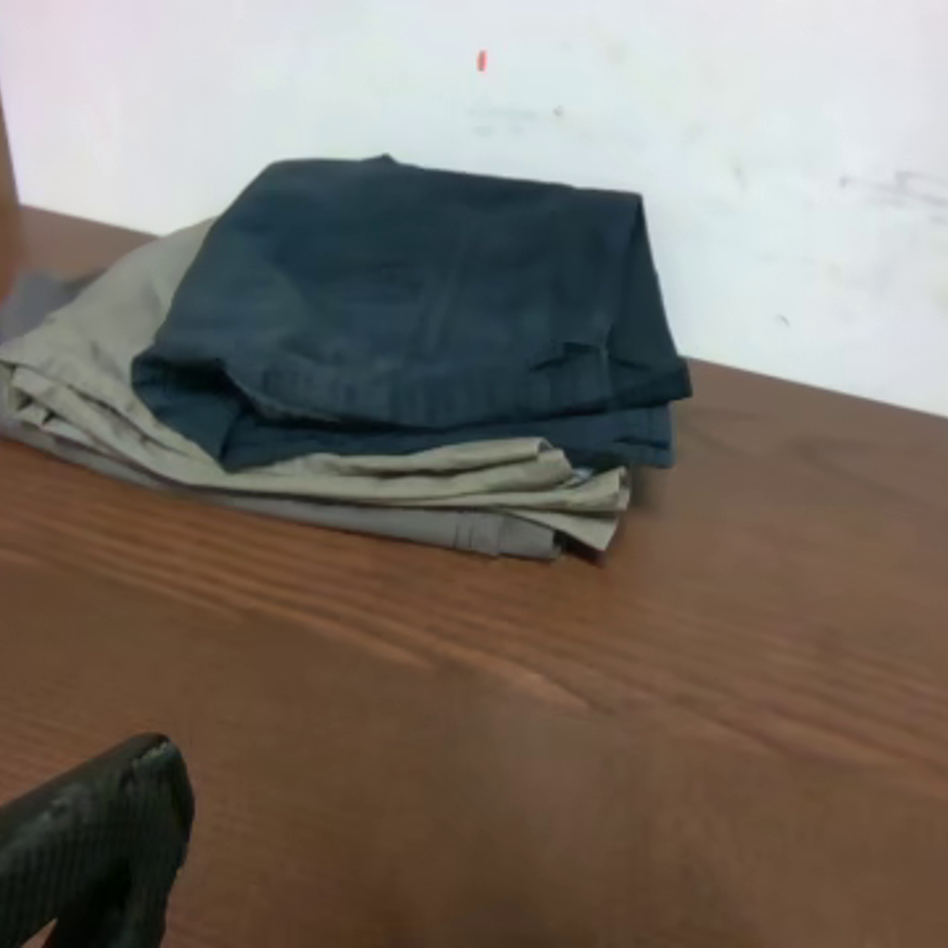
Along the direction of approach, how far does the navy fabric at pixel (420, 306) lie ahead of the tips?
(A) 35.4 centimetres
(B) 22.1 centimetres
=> A
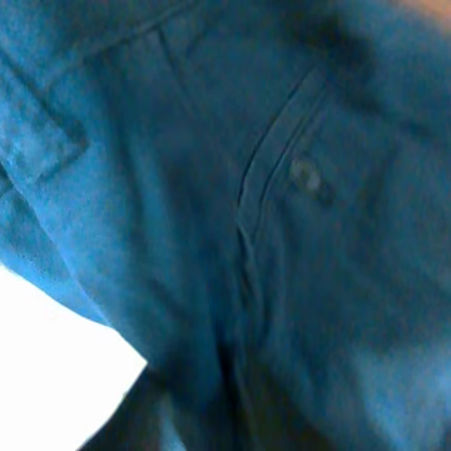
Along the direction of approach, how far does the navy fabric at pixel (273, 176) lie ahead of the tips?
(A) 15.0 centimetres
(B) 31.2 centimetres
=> A
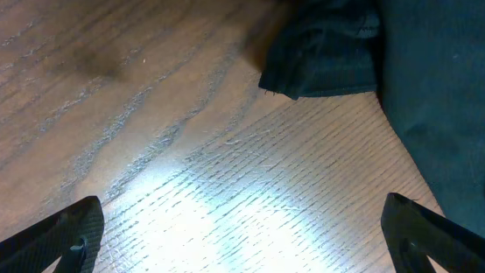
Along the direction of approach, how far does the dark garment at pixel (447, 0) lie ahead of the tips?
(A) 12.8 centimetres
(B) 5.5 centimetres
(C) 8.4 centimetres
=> C
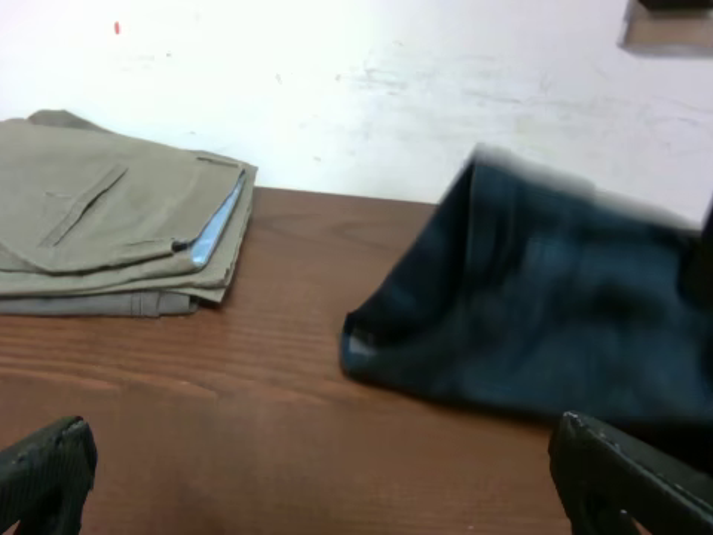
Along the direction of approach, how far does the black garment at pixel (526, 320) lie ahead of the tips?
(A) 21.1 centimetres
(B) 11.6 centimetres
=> A
